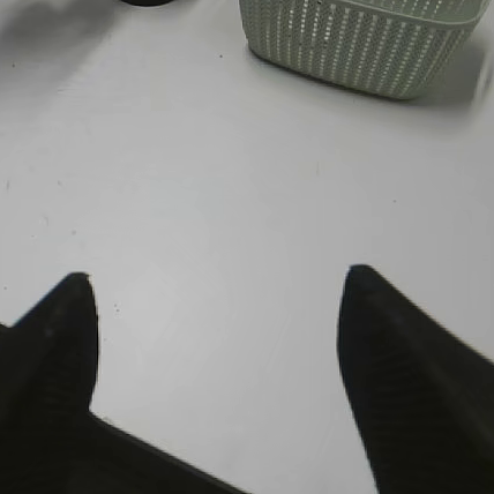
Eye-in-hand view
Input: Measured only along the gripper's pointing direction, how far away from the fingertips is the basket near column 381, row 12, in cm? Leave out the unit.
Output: 33.8
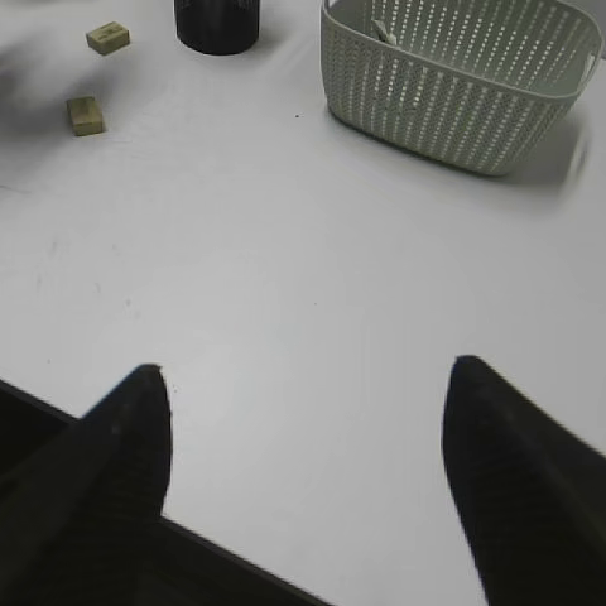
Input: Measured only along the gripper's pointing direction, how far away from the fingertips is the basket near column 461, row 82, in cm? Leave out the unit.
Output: 34.9
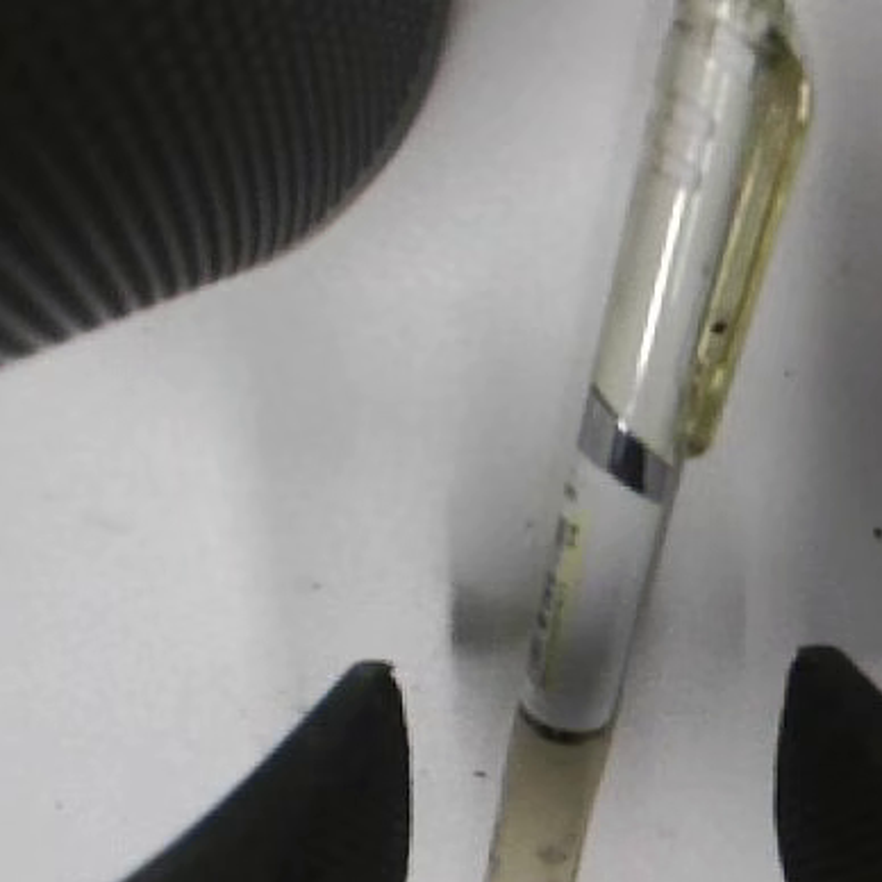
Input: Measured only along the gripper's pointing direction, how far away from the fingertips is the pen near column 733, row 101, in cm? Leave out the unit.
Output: 2.4
